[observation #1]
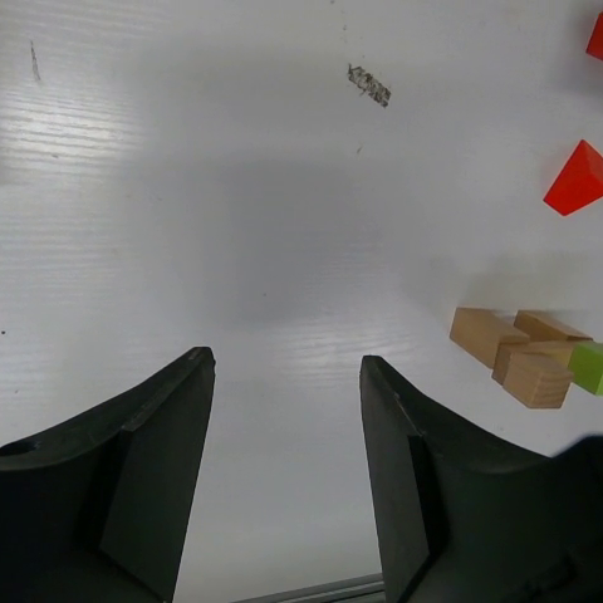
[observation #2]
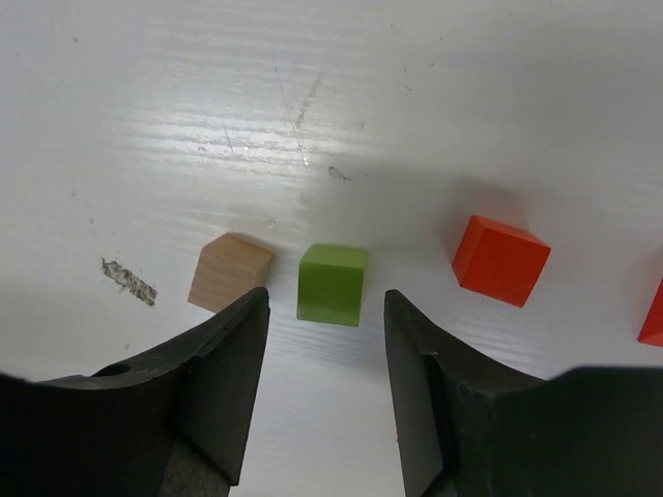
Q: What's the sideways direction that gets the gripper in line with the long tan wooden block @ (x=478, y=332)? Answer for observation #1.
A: right
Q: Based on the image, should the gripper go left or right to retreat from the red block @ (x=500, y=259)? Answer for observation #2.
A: left
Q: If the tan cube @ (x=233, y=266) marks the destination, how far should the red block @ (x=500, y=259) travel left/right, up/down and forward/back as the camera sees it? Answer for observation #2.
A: left by 9.9 cm; down by 0.3 cm; forward by 1.4 cm
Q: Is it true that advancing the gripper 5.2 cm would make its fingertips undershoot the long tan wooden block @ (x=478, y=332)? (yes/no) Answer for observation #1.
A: yes
